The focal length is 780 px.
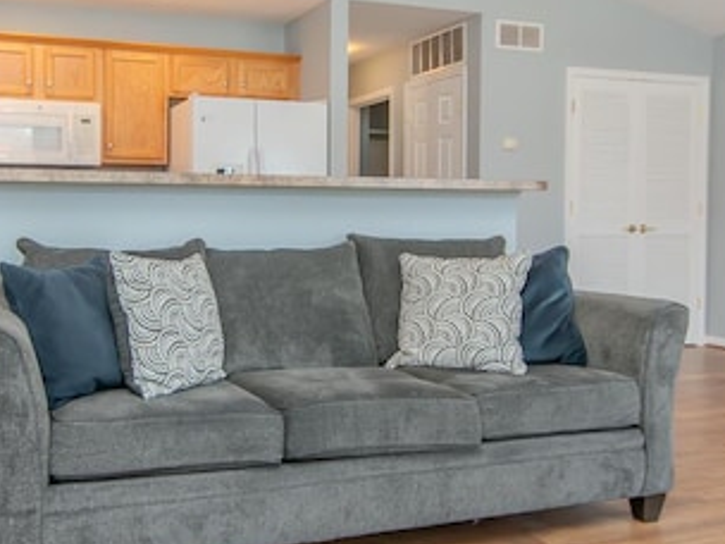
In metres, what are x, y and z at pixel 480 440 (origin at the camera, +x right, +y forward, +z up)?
(0.34, 2.44, -0.50)

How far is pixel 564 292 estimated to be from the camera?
294 centimetres

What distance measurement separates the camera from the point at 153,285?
237 cm

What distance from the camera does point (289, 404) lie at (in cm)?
222

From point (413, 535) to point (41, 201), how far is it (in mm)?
1734

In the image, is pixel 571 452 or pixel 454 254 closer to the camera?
pixel 571 452

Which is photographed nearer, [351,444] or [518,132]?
[351,444]

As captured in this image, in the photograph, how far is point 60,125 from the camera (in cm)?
483

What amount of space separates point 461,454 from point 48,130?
11.9ft

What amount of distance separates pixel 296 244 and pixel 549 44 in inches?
138

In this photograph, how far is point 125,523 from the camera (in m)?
1.98

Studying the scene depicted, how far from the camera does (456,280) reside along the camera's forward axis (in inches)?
113

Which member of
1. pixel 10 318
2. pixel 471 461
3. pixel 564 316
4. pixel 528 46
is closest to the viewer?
pixel 10 318

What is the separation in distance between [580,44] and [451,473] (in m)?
4.46

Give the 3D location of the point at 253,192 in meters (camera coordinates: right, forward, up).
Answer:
(-0.44, 3.10, 0.32)

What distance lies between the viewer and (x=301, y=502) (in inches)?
86.8

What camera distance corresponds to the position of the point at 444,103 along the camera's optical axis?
241 inches

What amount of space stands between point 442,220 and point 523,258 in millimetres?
569

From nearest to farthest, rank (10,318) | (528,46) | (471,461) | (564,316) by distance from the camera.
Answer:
(10,318) < (471,461) < (564,316) < (528,46)

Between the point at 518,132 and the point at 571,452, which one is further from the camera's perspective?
the point at 518,132

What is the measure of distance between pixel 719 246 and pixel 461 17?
2765mm

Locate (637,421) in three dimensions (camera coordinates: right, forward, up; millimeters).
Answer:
(883, 2708, -480)

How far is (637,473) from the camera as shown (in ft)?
8.84
